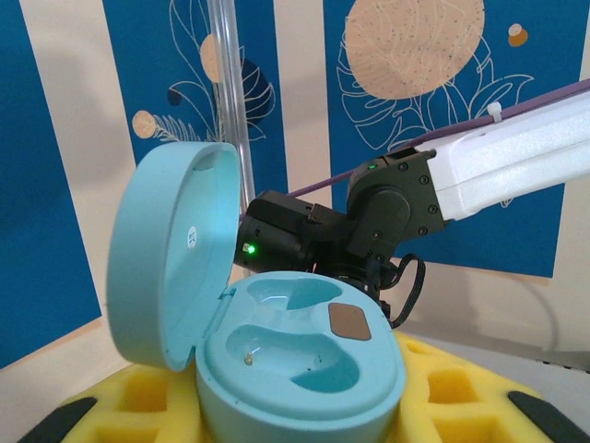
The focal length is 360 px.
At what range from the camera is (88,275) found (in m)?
0.592

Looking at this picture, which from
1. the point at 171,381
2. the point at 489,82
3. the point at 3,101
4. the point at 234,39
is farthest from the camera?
the point at 234,39

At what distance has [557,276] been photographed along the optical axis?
0.619 m

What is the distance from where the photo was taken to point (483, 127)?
0.261 metres

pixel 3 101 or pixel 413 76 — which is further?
pixel 413 76

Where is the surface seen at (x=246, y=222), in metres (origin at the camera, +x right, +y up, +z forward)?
(-0.039, -0.002, 0.289)

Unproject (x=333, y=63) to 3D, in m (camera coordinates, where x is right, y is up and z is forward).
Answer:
(0.075, 0.313, 0.718)

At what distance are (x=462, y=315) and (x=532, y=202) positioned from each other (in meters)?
0.256

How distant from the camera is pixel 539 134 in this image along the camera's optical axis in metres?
0.241

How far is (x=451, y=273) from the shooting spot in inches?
27.98

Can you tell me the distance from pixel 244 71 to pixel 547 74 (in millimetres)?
581

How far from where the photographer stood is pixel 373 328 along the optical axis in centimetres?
7.6

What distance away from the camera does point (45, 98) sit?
517 mm

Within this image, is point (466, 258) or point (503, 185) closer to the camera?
point (503, 185)

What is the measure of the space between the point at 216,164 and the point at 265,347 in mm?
44

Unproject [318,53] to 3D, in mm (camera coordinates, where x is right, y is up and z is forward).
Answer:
(46, 337, 726)

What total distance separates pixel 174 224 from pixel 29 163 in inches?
22.13

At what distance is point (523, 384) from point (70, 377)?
2.360ft

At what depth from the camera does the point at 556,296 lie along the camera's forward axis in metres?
0.628

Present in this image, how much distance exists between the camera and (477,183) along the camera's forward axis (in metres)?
0.251

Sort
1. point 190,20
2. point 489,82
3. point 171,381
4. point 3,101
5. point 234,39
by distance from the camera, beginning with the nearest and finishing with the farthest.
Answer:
1. point 171,381
2. point 3,101
3. point 489,82
4. point 190,20
5. point 234,39

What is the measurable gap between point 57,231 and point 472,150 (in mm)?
572

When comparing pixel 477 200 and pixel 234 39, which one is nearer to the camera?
pixel 477 200
